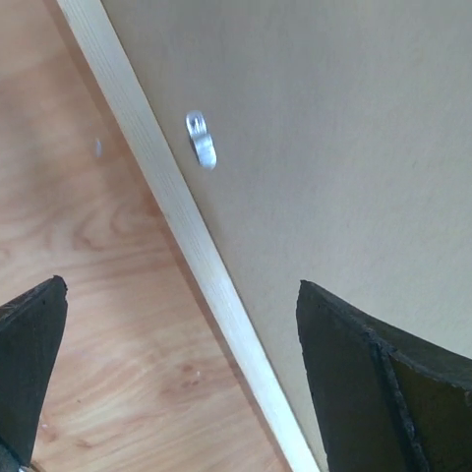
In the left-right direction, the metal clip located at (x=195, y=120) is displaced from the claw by 0.6cm to the right.
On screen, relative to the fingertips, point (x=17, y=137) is higher.
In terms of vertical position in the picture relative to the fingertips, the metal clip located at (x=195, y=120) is further up.
